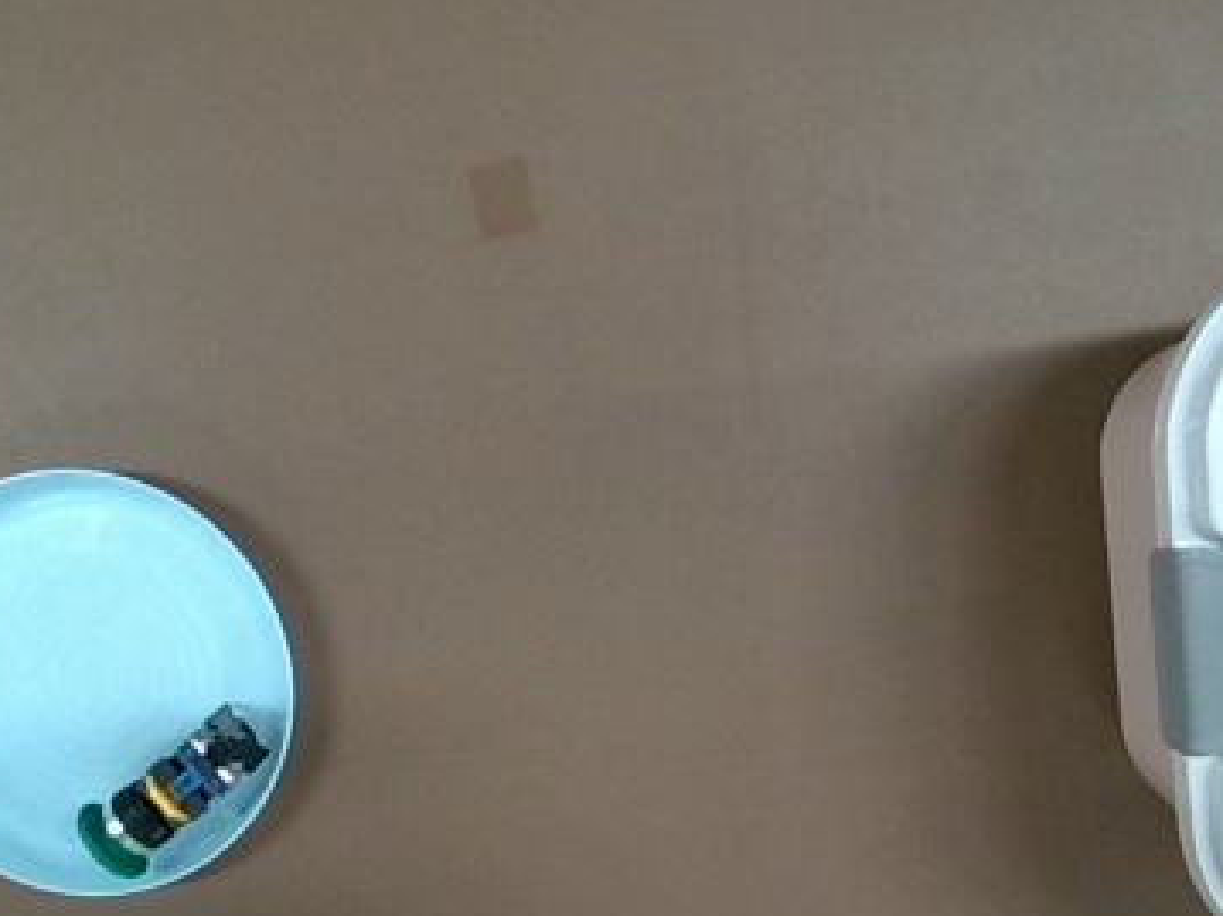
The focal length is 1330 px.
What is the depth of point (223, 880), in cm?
59.1
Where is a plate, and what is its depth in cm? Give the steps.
Pixel: (66, 621)
Endpoints: (81, 471), (81, 893)
Apparent span = 893 − 471 = 422 px
True span ≈ 18.3 cm
Depth = focal length × true span / apparent span = 1330 × 18.3 / 422 = 57.7 cm
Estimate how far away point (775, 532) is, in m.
0.555
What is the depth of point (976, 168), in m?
0.528
